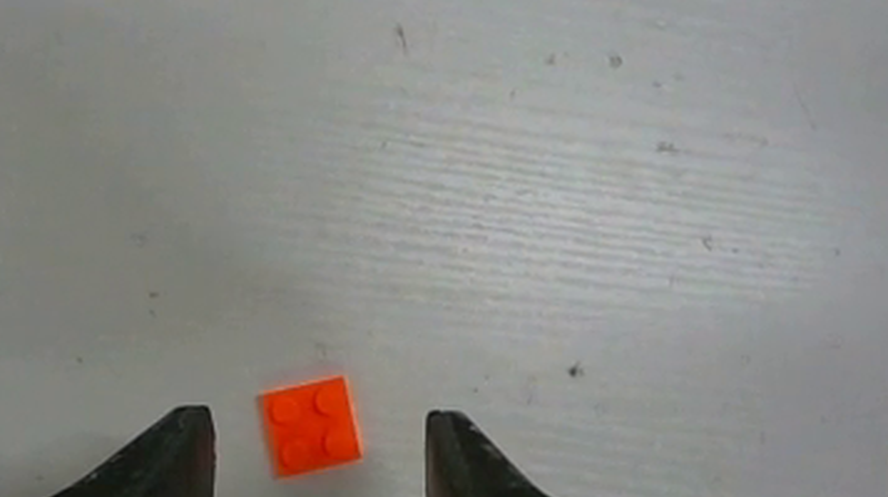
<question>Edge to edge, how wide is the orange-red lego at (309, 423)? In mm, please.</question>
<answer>16 mm</answer>
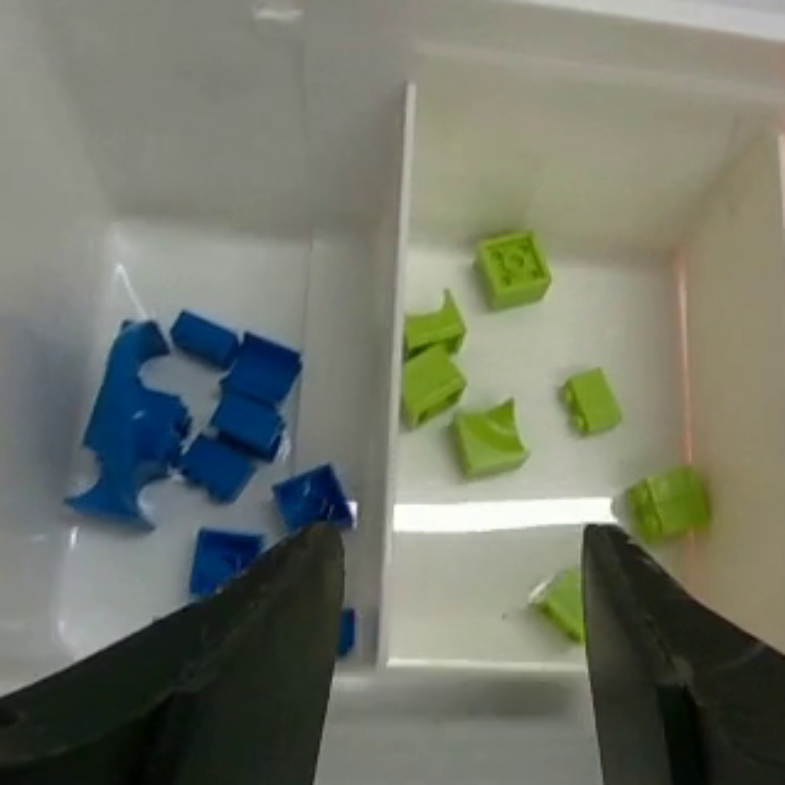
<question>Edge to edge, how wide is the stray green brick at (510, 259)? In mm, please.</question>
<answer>18 mm</answer>
